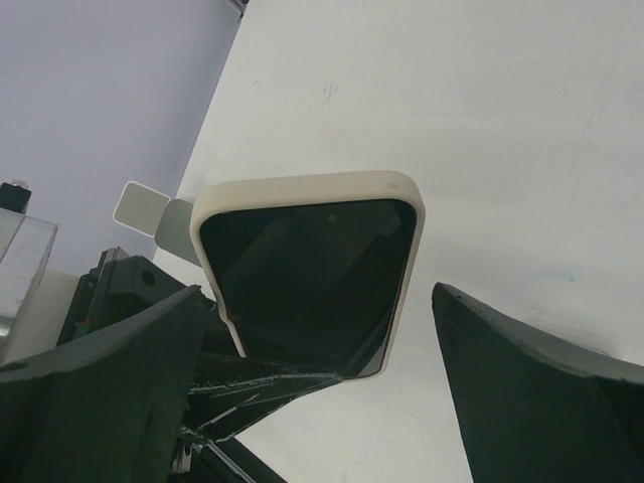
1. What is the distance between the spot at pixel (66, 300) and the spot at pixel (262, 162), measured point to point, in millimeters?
Straight line: 439 millimeters.
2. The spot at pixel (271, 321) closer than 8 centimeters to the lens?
No
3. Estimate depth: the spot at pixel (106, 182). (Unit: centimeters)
67.7 centimeters, roughly.
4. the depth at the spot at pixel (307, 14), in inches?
It's 24.1 inches away.
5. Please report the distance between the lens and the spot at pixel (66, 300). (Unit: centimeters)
Close to 17.6 centimeters.
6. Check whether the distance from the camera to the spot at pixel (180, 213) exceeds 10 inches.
Yes
